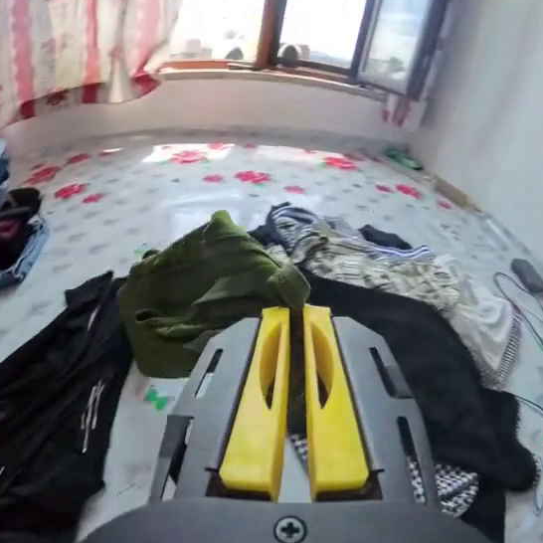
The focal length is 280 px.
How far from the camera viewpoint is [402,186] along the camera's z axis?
121.1 cm

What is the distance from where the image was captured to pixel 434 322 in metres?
0.397

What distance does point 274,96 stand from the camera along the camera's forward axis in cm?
130.9

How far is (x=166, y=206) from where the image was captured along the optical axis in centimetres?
79.7

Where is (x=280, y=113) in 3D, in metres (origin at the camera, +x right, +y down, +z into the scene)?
(0.045, -0.841, 1.382)

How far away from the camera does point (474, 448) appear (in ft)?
0.914

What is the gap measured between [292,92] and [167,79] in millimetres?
619

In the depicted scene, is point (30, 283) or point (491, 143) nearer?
point (30, 283)

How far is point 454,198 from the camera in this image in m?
1.216

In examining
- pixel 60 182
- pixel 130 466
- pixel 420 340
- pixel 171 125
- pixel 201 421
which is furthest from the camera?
pixel 171 125

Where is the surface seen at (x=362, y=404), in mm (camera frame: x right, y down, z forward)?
(25, 36, 69)

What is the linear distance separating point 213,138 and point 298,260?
41.74 inches

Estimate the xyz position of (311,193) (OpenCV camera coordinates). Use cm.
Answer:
(14.0, -27.8, 97.2)

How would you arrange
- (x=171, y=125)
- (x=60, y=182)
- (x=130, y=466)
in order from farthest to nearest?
1. (x=171, y=125)
2. (x=60, y=182)
3. (x=130, y=466)

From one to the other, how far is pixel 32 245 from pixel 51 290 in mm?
188

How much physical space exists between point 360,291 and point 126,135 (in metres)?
1.431

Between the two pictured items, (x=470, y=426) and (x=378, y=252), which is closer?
(x=470, y=426)

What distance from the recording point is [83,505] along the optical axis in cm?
22.9

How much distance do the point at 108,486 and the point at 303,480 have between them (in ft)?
0.870

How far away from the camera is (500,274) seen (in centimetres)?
79.3

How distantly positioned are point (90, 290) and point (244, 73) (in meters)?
1.238

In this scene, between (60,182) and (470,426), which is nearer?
(470,426)

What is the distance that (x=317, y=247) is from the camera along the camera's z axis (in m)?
0.562
